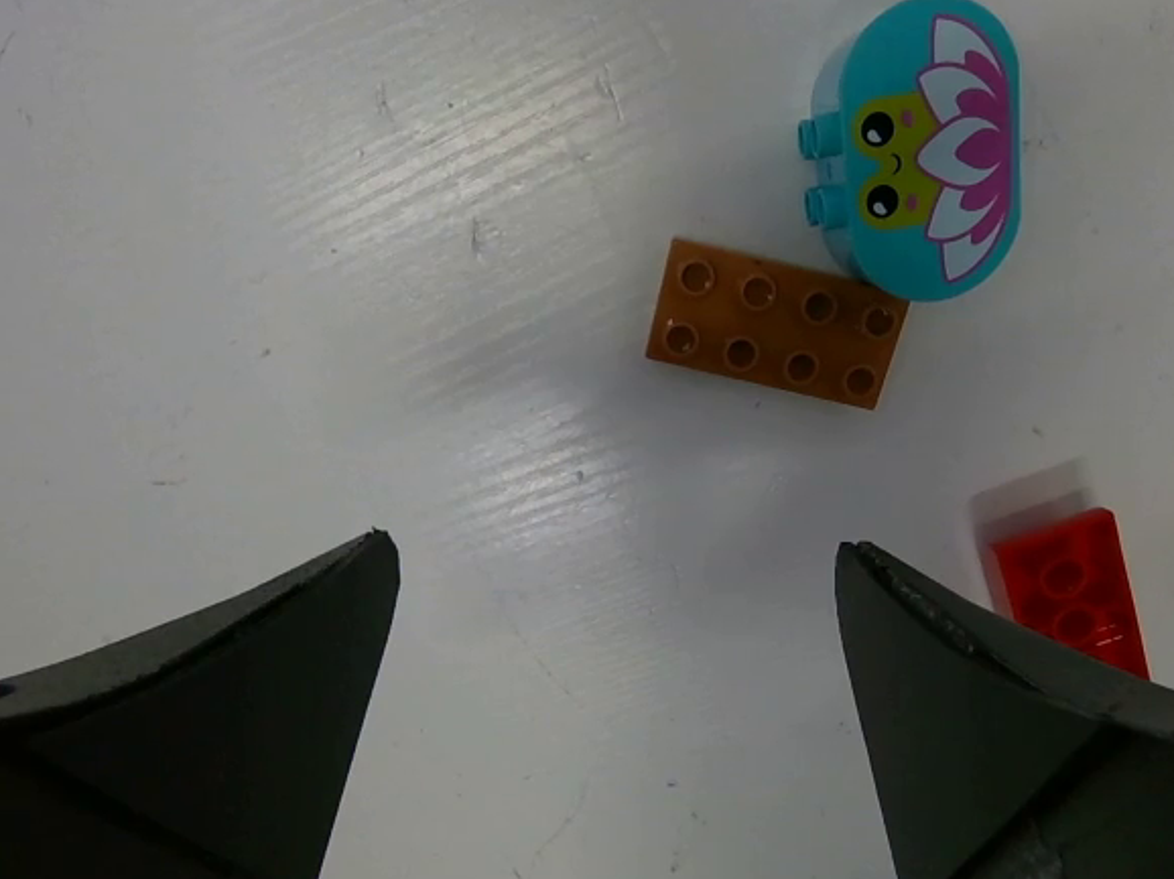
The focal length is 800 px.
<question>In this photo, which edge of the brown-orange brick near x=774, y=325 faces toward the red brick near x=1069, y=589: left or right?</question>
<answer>Right</answer>
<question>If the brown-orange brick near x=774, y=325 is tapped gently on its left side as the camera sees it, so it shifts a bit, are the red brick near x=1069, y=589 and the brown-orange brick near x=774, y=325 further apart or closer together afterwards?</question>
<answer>Closer together</answer>
